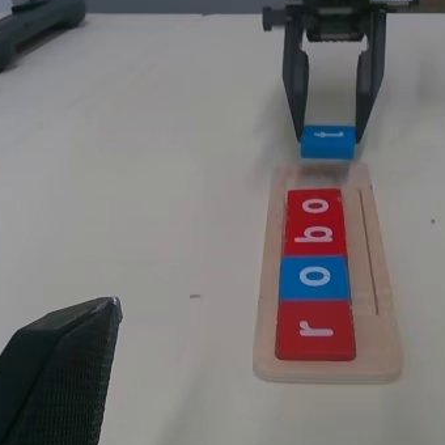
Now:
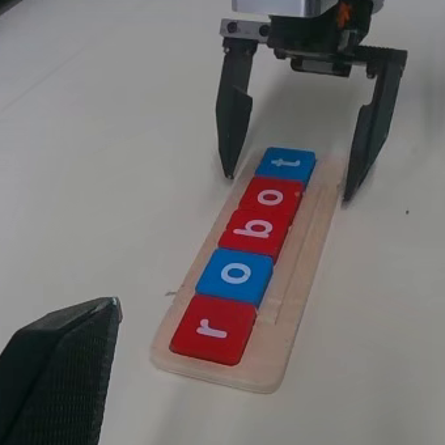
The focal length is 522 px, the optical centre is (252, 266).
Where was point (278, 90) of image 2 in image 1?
hidden
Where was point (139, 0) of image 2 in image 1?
[163, 38]
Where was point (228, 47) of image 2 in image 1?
moved
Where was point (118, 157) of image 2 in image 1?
[143, 172]
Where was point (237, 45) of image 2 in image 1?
moved
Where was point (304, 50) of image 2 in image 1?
moved
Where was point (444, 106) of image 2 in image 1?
out of view
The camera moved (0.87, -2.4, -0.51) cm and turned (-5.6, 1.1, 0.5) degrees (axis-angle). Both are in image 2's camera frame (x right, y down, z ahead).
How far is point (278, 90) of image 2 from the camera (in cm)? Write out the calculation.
Same point in image 1: hidden, so can't triangulate
Depth by eye ≈ 38.7 cm
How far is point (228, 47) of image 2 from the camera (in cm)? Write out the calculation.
Same point in image 1: it moved, so can't triangulate
Depth by eye ≈ 29.9 cm
